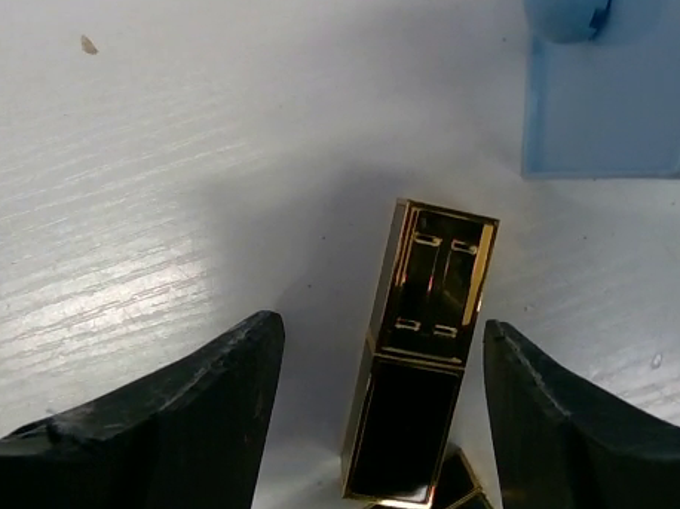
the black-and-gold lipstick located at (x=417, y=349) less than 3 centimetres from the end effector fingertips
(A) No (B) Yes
(B) Yes
